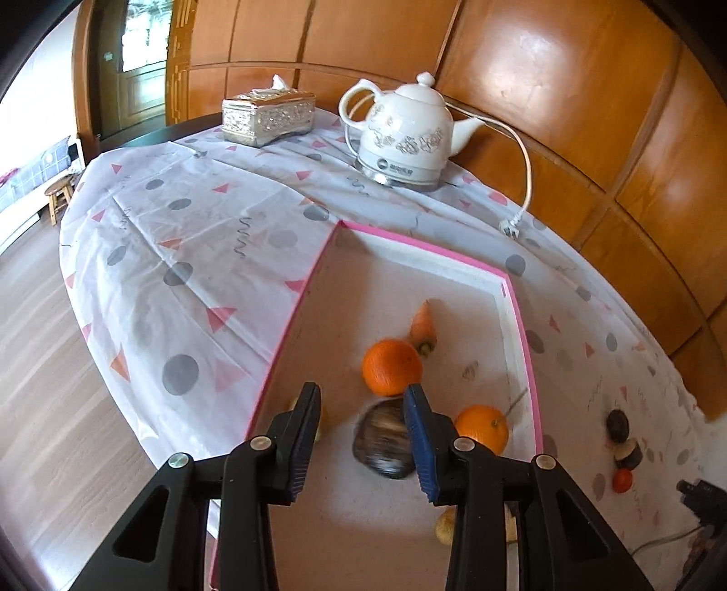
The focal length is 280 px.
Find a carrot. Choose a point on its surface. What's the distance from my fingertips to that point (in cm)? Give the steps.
Where the fingertips would meet: pixel (360, 389), depth ≈ 13.1 cm
Carrot: pixel (423, 328), depth ≈ 21.0 cm
Ahead = object depth - fingertip depth = 21.0 - 13.1 = 7.9 cm
Right of the fingertips ≈ 4.8 cm
Down from the fingertips ≈ -2.6 cm
Straight-line distance = √(ahead² + right² + down²) = √(7.9² + 4.8² + (-2.6)²) = 9.6 cm
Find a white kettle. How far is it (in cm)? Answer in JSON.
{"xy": [402, 136], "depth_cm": 34.3}
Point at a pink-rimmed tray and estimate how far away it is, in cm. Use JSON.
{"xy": [422, 247], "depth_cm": 26.6}
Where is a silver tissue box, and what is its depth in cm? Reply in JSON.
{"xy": [268, 113], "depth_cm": 39.4}
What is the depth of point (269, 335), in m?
0.200
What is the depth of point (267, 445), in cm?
7.3
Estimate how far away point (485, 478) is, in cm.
5.9
